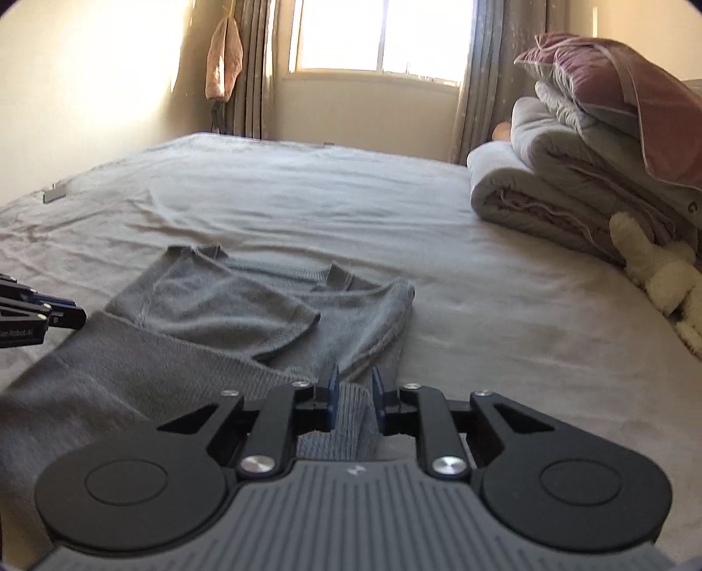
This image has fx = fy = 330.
Relative to the camera, the surface at x=262, y=69 sits at a depth of 203 cm.
Of the surface at x=419, y=253 and the surface at x=106, y=106, the shallower in depth is the surface at x=419, y=253.
From the viewpoint of this photo, the surface at x=442, y=255 is 44 cm away.
Of the surface at x=477, y=121 and the surface at x=126, y=71, the one with the larger depth is the surface at x=477, y=121.
Measured from the camera, the surface at x=139, y=189 is 65 cm away.
The surface at x=106, y=106 lies at a distance from the surface at x=419, y=253 of about 208 cm.
